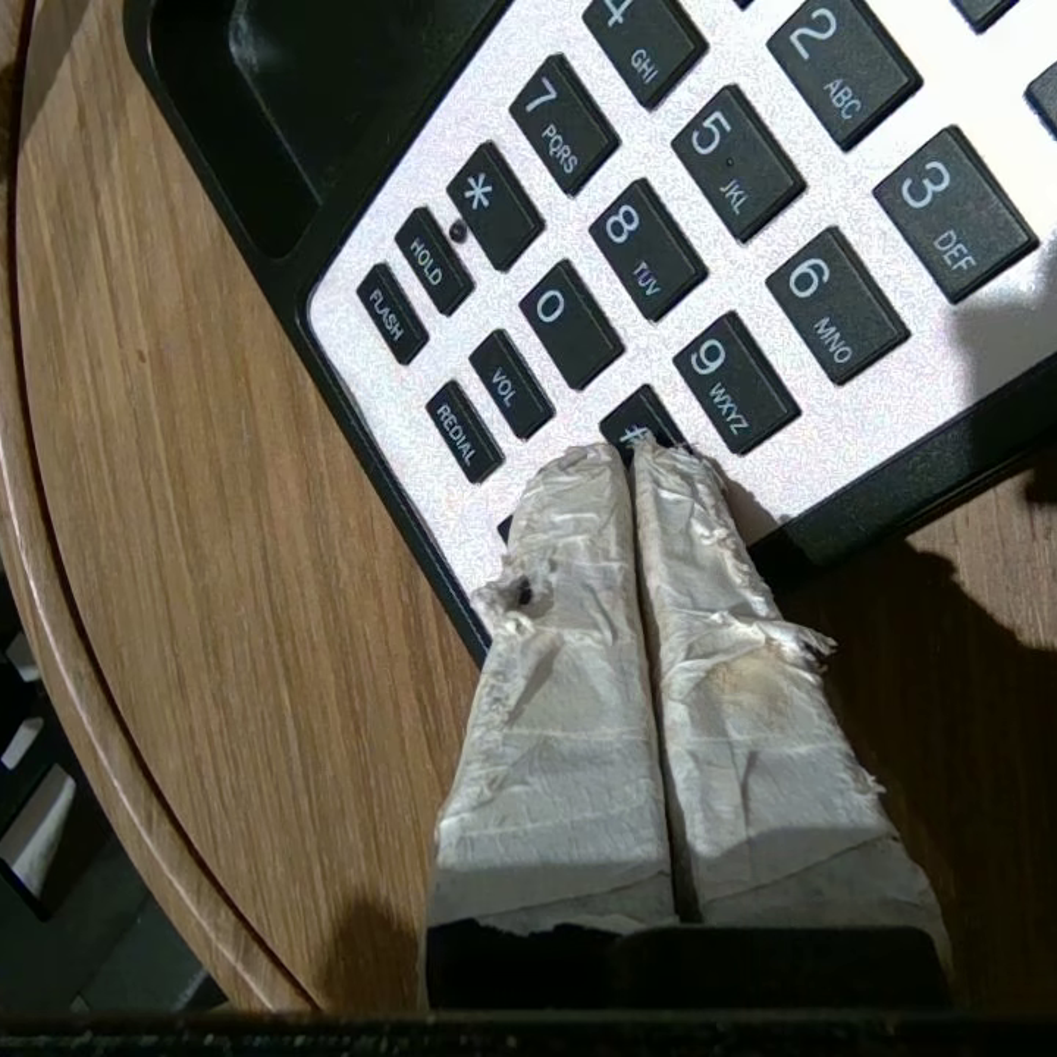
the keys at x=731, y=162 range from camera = 107 millimetres
